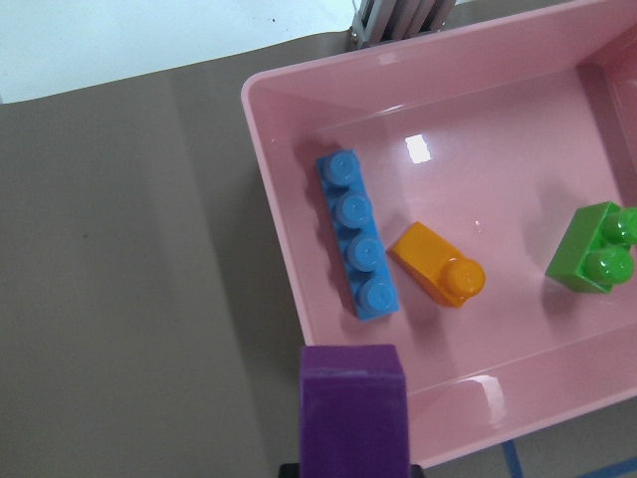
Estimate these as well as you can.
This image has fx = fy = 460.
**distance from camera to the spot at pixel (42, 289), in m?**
about 0.350 m

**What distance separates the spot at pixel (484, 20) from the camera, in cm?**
about 39.6 cm

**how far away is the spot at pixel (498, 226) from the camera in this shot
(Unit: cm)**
about 38.2 cm

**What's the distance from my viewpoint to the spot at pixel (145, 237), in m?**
about 0.359 m

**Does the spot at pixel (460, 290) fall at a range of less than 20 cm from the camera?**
no

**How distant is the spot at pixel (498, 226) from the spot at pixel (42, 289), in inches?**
about 14.2 in

